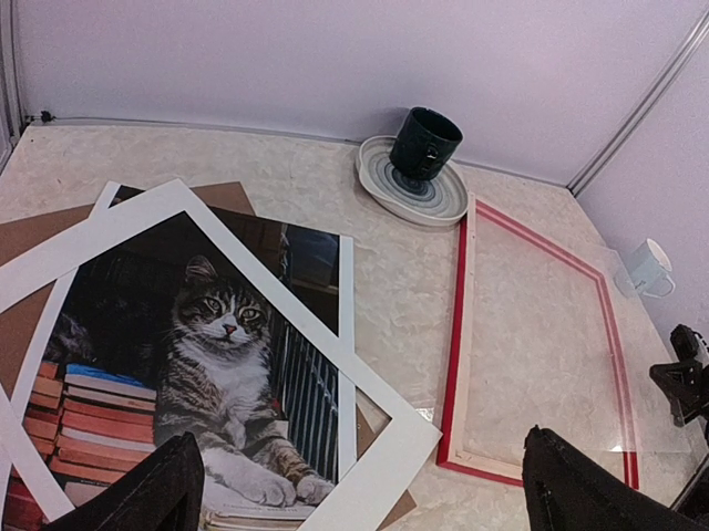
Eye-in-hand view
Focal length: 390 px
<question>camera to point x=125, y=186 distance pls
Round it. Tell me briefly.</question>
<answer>It's 39 centimeters away.</answer>
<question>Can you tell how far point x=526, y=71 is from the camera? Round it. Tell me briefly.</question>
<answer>60 centimeters or so.</answer>
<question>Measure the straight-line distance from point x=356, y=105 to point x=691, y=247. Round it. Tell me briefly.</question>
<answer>Just about 77 centimeters.</answer>
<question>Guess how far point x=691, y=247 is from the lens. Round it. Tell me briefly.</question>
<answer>Depth: 64 centimeters.</answer>
